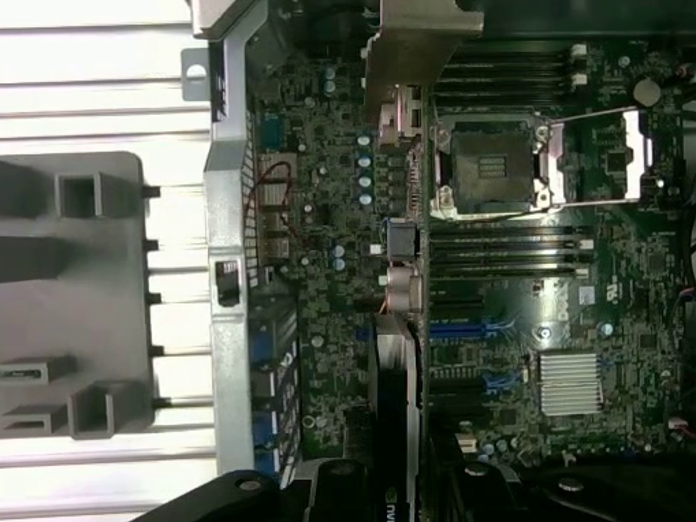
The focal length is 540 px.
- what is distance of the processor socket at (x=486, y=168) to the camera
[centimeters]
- 38.4 cm.
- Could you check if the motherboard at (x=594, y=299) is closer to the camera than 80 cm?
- Yes.
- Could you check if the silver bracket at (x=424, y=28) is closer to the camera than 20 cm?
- Yes.
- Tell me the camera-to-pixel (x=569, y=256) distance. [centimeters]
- 38.3 cm.
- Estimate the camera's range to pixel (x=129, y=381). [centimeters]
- 41.0 cm.
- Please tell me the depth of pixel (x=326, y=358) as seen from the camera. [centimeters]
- 39.4 cm.
